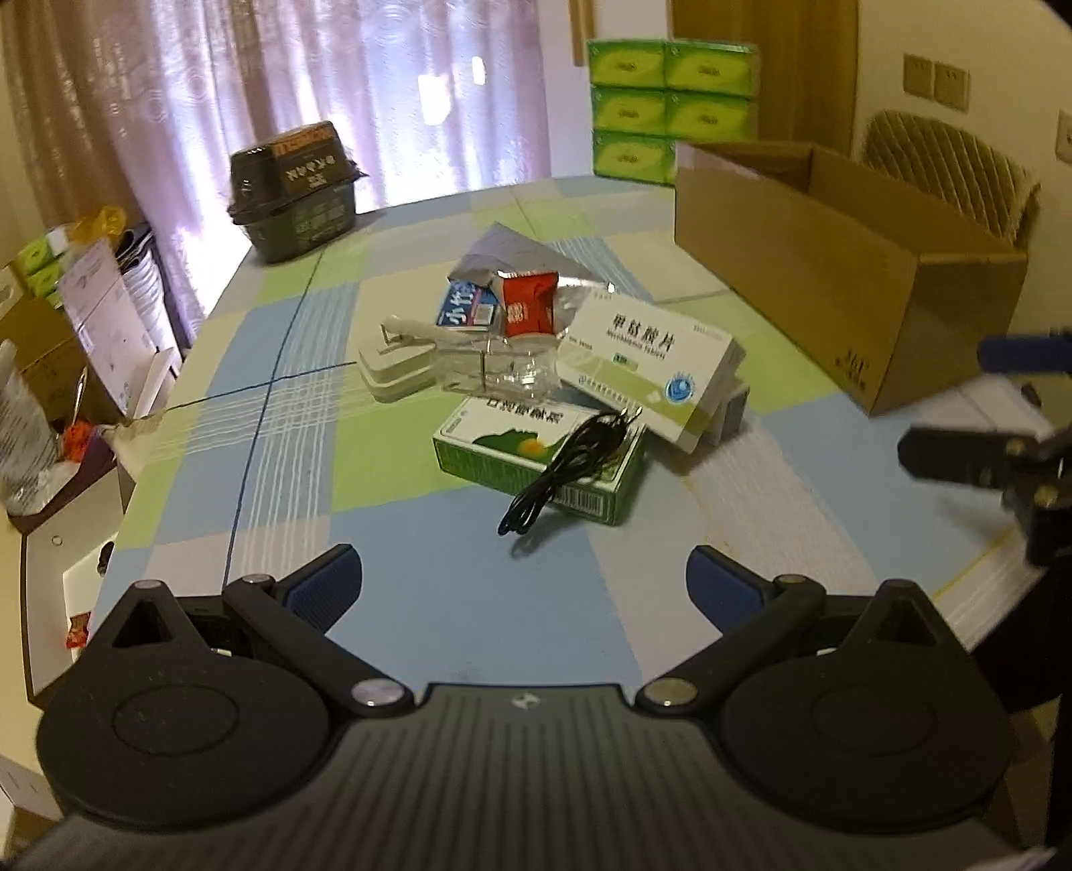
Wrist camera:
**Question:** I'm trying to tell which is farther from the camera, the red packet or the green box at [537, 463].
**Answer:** the red packet

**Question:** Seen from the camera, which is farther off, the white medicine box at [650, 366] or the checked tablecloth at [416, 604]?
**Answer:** the white medicine box

